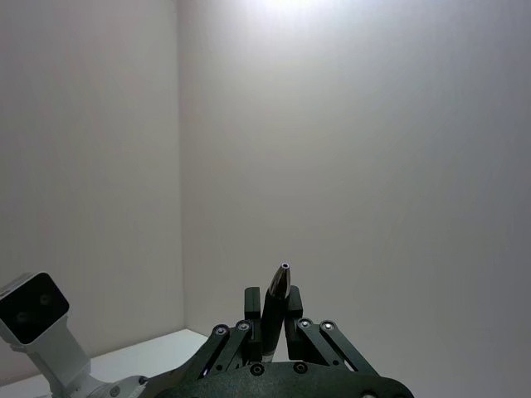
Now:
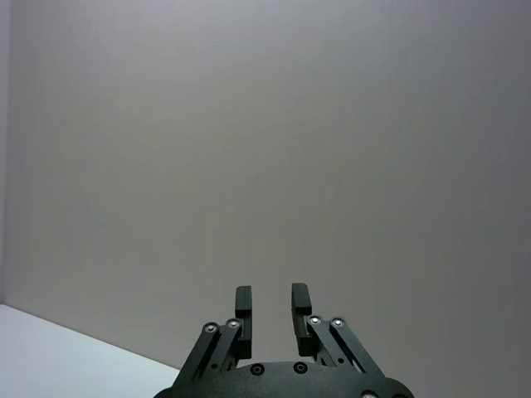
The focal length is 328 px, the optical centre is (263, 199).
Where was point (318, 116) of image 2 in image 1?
[409, 178]
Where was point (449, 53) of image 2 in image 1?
[514, 120]
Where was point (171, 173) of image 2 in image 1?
[299, 228]
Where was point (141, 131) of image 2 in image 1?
[274, 198]
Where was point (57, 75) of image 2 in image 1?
[211, 164]
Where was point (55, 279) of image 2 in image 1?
[220, 310]
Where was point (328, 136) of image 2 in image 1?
[420, 192]
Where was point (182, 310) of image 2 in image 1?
hidden
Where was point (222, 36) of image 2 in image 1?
[327, 125]
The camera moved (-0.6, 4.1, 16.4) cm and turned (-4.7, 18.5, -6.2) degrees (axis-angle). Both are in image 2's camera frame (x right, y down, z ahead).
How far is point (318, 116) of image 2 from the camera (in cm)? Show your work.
Same point in image 1: (409, 178)
Lens distortion: small
With the camera's turn undone = (409, 178) rotated by (4.7, -18.5, 6.2) degrees = (298, 163)
Parallax in y = 163 - 116 = 47 px
Pixels from centre = 163 - 199 = -36 px
Depth = (focal length · move down - pixels from centre · move ahead) / parallax = (328 · 4.1 - (-36) · 16.4) / 47 = (1344.8 - (-590.4)) / 47 = 1935.2 / 47 = 41.2 cm
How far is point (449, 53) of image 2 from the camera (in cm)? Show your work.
Same point in image 1: (514, 120)
Lens distortion: small
With the camera's turn undone = (514, 120) rotated by (4.7, -18.5, 6.2) degrees = (385, 125)
Parallax in y = 125 - 53 = 72 px
Pixels from centre = 125 - 199 = -74 px
Depth = (focal length · move down - pixels from centre · move ahead) / parallax = (328 · 4.1 - (-74) · 16.4) / 72 = (1344.8 - (-1213.6)) / 72 = 2558.4 / 72 = 35.5 cm
